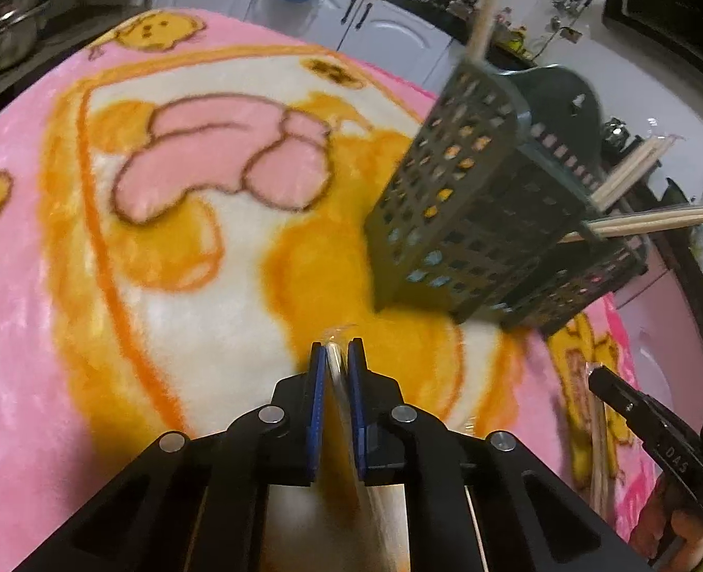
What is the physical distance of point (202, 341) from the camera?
0.118 meters

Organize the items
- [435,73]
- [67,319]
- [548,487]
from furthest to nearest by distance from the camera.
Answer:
[435,73]
[67,319]
[548,487]

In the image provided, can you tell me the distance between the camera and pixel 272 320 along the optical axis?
0.137 meters

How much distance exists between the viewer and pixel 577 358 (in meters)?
0.248

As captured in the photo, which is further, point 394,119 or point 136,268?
point 394,119

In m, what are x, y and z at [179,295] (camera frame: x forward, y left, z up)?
(0.123, 0.073, -0.004)

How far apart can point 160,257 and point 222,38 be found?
1.209ft

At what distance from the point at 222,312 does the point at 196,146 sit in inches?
4.68

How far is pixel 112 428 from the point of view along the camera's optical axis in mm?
82

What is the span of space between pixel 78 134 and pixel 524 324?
0.349 metres

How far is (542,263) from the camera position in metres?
0.167

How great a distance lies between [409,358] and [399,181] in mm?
97

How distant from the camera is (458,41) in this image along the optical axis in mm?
975

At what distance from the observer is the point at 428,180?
0.143m

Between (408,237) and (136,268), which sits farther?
(408,237)

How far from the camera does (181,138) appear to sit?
17.2cm

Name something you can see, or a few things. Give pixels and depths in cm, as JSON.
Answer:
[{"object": "caddy", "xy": [466, 206], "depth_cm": 11.8}]

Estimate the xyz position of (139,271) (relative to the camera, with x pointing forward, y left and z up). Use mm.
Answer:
(118, 93, 6)
